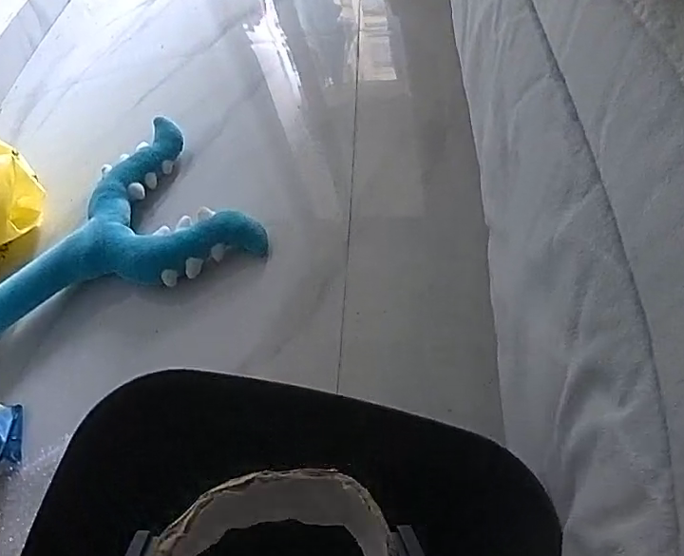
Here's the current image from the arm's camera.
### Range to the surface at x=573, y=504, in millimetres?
Approx. 157mm.

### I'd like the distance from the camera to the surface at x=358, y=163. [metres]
Approx. 0.703m.

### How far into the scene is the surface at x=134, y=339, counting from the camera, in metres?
Approx. 0.609m.

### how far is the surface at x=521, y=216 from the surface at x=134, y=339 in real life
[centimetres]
Approx. 48.5cm.

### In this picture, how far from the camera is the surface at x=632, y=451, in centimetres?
Approx. 12.6cm.

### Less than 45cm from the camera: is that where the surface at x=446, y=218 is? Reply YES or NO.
NO.

